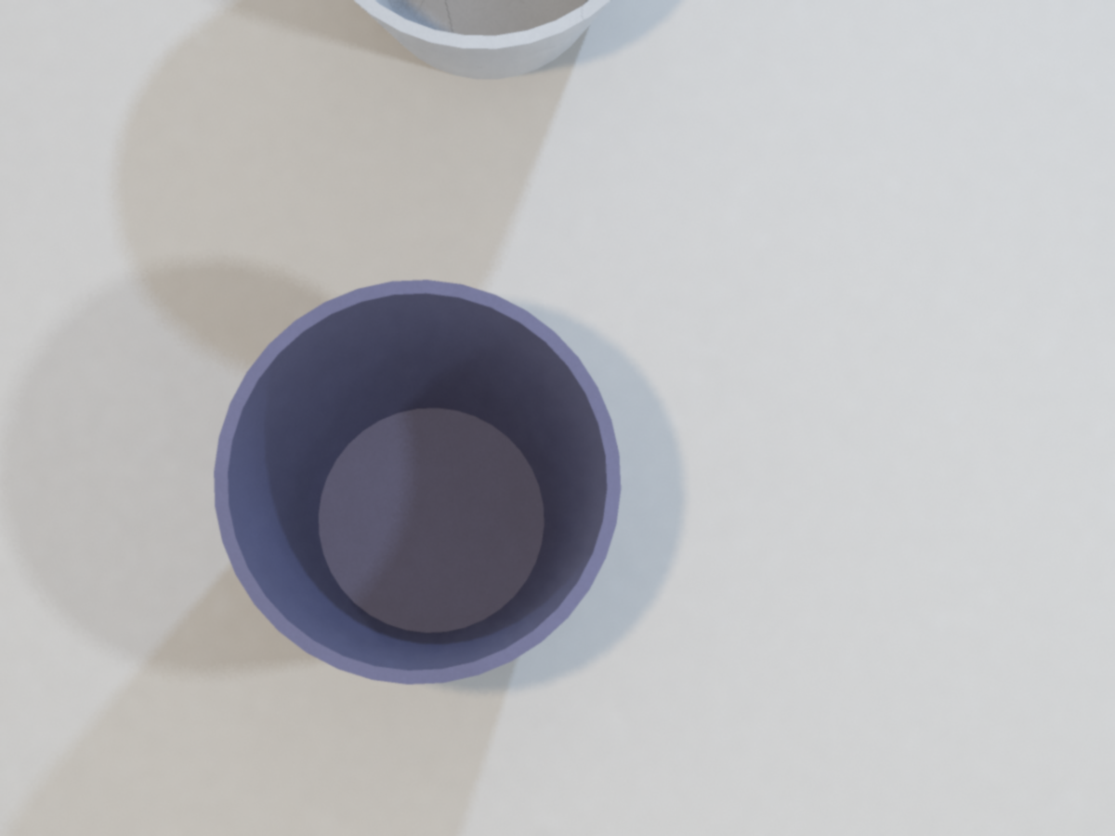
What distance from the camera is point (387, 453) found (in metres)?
0.736

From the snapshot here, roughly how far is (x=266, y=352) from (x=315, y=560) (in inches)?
3.44

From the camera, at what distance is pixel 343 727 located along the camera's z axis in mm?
731

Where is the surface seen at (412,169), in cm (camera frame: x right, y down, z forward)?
(-3.7, -6.2, 74.9)

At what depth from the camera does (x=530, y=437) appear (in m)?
0.718

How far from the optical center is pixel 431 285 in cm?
64.8

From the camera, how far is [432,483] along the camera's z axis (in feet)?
2.411

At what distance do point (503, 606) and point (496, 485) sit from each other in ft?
0.098

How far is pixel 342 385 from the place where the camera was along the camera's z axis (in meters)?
0.696

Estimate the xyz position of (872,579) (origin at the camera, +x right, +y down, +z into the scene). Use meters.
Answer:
(0.078, 0.040, 0.737)

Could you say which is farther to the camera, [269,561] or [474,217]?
[474,217]

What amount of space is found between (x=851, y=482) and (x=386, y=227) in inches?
5.22

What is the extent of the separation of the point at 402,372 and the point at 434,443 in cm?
3.6

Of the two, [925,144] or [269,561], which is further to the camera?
[925,144]

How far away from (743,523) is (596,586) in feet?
0.131

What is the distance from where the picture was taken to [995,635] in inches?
28.95

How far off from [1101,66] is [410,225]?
17.9 cm

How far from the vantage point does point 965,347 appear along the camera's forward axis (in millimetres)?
744

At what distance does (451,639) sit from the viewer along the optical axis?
0.705 metres

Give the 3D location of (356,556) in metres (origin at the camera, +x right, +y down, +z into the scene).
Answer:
(-0.049, 0.034, 0.732)
